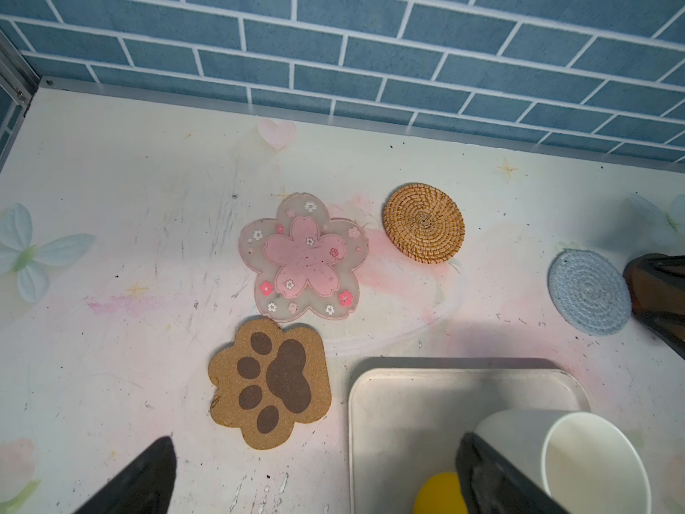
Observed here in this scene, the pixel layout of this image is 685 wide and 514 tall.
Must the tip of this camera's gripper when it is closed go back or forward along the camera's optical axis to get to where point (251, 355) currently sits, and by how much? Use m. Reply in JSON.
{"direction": "forward", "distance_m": 0.200}

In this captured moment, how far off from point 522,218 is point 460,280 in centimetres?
14.2

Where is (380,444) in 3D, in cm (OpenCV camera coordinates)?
(3.7, 17.8, 28.6)

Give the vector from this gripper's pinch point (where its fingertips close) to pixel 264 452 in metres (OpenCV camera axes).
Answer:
(-0.067, 0.120, 0.173)

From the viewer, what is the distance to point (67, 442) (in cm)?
23.0

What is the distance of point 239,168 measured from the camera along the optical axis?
14.46 inches

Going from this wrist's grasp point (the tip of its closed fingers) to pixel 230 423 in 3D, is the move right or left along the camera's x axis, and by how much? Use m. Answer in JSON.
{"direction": "left", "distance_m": 0.100}

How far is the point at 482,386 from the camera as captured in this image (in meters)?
0.330

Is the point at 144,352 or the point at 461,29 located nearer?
the point at 144,352

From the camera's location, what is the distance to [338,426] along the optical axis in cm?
28.6

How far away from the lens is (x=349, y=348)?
31.7cm

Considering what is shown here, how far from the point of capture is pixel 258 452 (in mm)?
262

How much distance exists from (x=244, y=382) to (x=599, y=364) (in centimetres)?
42.7

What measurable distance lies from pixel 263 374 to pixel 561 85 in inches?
20.43

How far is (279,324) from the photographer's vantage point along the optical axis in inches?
12.14

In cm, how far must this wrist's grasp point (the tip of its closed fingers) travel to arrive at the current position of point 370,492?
24.0

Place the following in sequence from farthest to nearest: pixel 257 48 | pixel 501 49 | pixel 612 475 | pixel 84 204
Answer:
pixel 501 49 → pixel 257 48 → pixel 84 204 → pixel 612 475

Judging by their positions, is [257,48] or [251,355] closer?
[251,355]

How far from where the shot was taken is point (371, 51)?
370 mm

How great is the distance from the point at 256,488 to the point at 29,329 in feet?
0.881

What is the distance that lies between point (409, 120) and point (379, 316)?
297 millimetres

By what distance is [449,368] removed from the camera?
1.046 ft

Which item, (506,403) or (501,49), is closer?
(506,403)

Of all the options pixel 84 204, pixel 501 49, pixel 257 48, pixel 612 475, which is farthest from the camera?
pixel 501 49

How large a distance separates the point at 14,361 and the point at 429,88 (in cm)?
55.9

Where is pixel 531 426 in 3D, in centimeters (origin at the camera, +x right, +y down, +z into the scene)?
(14.8, 12.6, 23.5)

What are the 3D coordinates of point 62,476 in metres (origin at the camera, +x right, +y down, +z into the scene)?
(-0.249, 0.181, 0.221)
